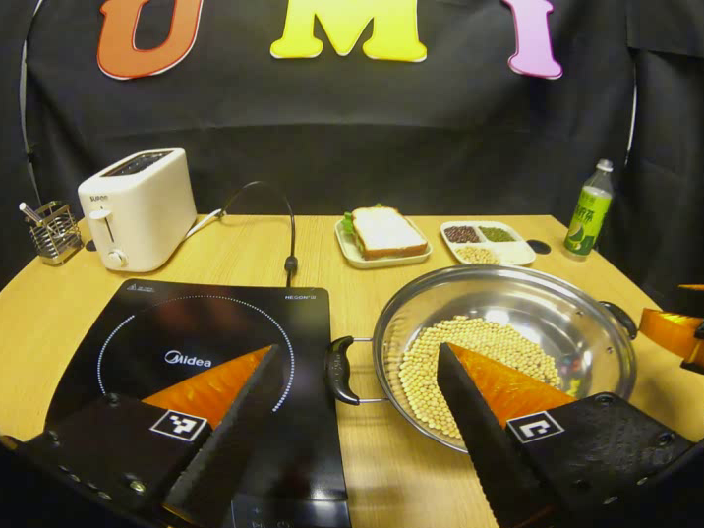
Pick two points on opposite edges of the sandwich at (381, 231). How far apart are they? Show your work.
Real size: about 11.0 cm
Opposite edges: (350, 234), (415, 229)
Size in pixels = sqrt((415 - 350)^2 + (234 - 229)^2) = 65 px
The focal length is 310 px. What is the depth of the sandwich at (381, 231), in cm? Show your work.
Distance = focal length * real size / size in pixels = 310 * 11.0 / 65 = 52.5 cm
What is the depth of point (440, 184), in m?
0.727
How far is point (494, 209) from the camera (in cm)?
78.1
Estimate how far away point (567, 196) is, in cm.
79.6
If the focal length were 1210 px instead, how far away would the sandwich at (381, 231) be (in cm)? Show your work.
Distance = focal length * real size / size in pixels = 1210 * 11.0 / 65 = 204.8 cm
